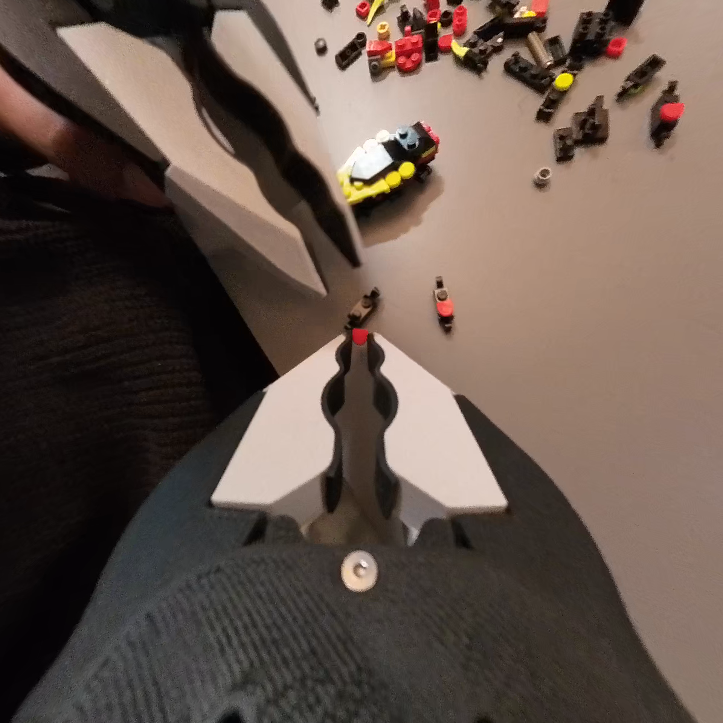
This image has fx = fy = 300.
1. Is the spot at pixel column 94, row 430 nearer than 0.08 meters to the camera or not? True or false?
False.
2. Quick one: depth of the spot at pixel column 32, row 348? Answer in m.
Approx. 0.126 meters.
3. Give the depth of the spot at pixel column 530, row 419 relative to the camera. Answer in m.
Approx. 0.147 meters.
